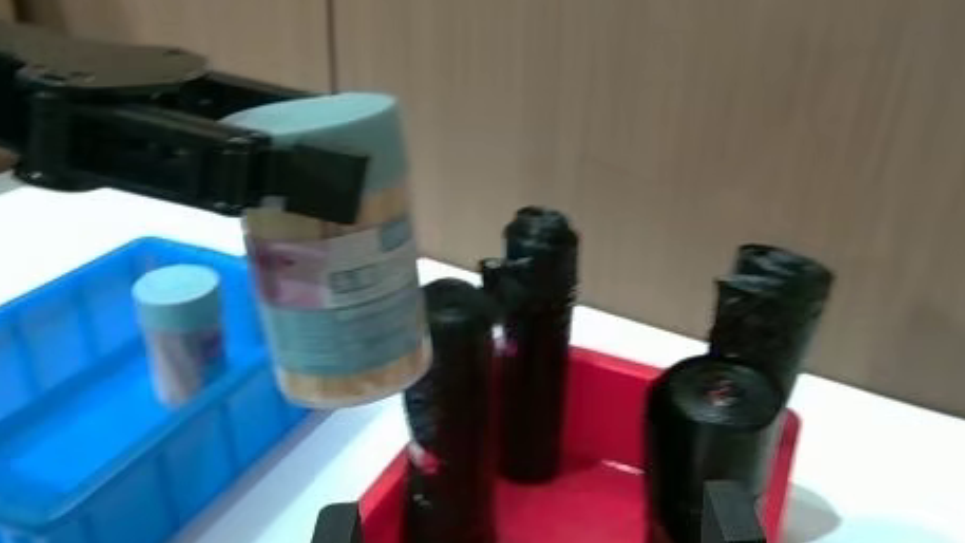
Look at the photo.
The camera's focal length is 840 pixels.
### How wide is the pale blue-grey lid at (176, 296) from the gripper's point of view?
Just about 1.9 in.

